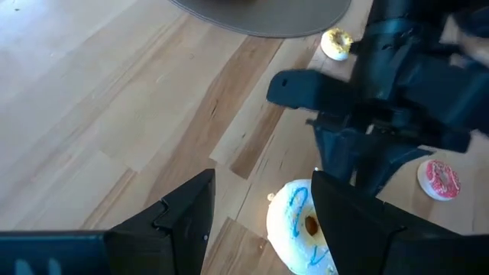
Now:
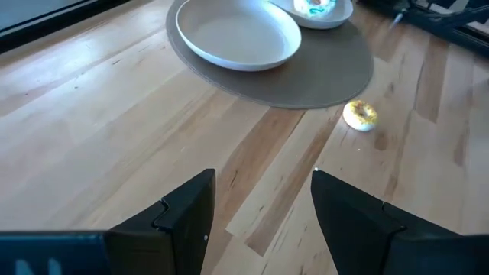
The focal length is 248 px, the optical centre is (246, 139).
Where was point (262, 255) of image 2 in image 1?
[246, 178]
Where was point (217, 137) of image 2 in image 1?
[193, 67]
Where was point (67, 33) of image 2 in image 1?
out of view
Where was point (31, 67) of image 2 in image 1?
out of view
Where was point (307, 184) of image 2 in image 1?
[287, 112]
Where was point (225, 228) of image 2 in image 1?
[209, 156]
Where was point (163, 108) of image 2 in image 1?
[131, 36]
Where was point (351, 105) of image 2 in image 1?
[329, 33]
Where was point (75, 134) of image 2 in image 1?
[30, 65]
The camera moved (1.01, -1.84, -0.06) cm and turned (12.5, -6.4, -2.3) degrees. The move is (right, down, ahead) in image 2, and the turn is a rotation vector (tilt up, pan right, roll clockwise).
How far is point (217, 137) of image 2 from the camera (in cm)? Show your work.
Match in image 1: (193, 67)
Lens distortion: small
Corrected for the turn = (193, 67) rotated by (-12.5, 6.4, 2.3) degrees = (225, 122)
Shift in y = 122 - 137 = -15 px
Pixels from centre = 122 - 139 = -17 px
Depth = (focal length * move down - pixels from centre * move ahead) / shift = (248 * (-1.84) - (-17) * (-0.06)) / (-15) = (-456.32 - 1.02) / (-15) = -457.34 / (-15) = 30.5 cm
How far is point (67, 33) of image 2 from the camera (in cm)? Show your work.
Match in image 1: out of view, so can't triangulate
Depth ~ 36.3 cm
